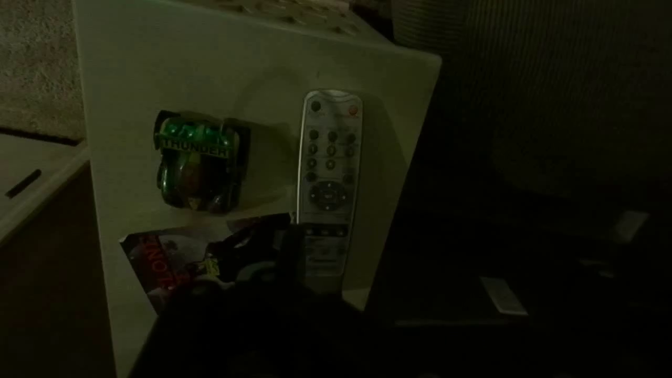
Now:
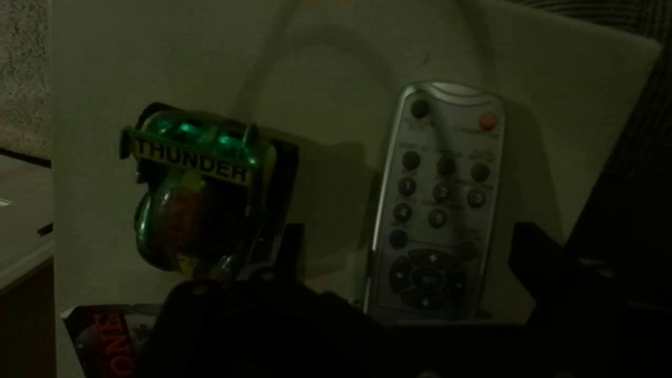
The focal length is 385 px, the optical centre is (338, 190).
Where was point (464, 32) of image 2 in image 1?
[337, 59]
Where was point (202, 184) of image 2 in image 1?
[201, 158]
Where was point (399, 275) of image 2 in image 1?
[312, 195]
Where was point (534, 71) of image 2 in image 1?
[378, 78]
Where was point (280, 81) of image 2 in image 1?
[234, 91]
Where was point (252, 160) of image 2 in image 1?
[226, 142]
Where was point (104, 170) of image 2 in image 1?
[127, 151]
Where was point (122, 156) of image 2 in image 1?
[156, 149]
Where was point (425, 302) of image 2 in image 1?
[327, 207]
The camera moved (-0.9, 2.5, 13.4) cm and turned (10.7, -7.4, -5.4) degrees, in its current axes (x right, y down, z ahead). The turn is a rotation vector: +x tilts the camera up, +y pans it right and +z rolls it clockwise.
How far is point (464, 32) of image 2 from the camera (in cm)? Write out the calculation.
Same point in image 1: (337, 59)
Lens distortion: small
With the camera's turn undone = (337, 59) rotated by (-10.7, 7.4, 5.4) degrees = (395, 137)
Parallax in y = 137 - 32 = 105 px
Pixels from centre = 137 - 190 = -53 px
Depth = (focal length × move down - pixels from centre × move ahead) / parallax = (385 × 2.5 - (-53) × 13.4) / 105 = (962.5 - (-710.2)) / 105 = 1672.7 / 105 = 15.9 cm
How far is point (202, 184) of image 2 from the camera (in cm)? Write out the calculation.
Same point in image 1: (201, 158)
Lens distortion: small
With the camera's turn undone = (201, 158) rotated by (-10.7, 7.4, 5.4) degrees = (255, 220)
Parallax in x = 255 - 202 = 53 px
Pixels from centre = 255 - 338 = -83 px
Depth = (focal length × move right - pixels from centre × move ahead) / parallax = (385 × (-0.9) - (-83) × 13.4) / 53 = (-346.5 - (-1112.2)) / 53 = 765.7 / 53 = 14.4 cm
